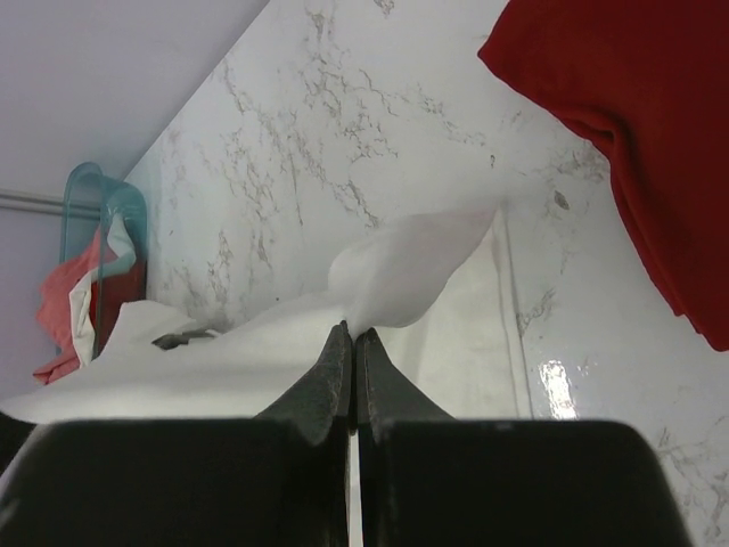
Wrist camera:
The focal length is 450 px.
Report the point-to-point distance between the surface at (x=412, y=210) and the surface at (x=157, y=115). (in mm) About 513mm
Depth to the surface at (x=514, y=282), please. (in mm) About 280mm
Estimate how far from the lens the surface at (x=531, y=101) is. (in mm) About 278mm
